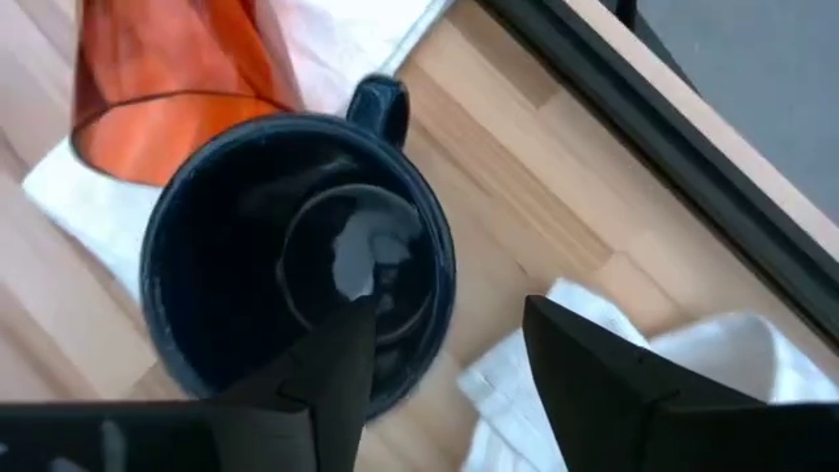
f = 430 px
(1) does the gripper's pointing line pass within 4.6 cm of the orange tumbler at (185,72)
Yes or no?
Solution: no
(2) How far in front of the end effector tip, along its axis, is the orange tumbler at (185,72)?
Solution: I'd say 0.059 m.
